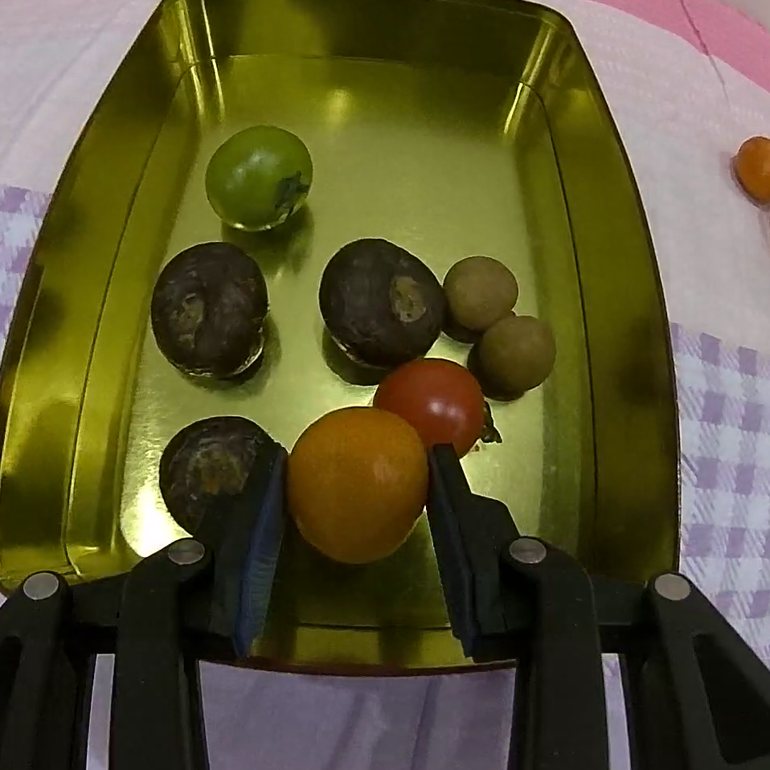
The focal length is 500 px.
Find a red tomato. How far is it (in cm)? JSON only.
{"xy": [434, 400], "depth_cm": 13.0}
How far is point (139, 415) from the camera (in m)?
0.148
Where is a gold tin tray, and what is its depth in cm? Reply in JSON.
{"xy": [627, 235], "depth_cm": 13.6}
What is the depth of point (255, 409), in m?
0.151
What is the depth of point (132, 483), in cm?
14.0
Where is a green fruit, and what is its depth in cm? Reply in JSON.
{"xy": [259, 175], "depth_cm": 14.9}
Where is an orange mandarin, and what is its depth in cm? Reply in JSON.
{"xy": [358, 485], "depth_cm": 10.3}
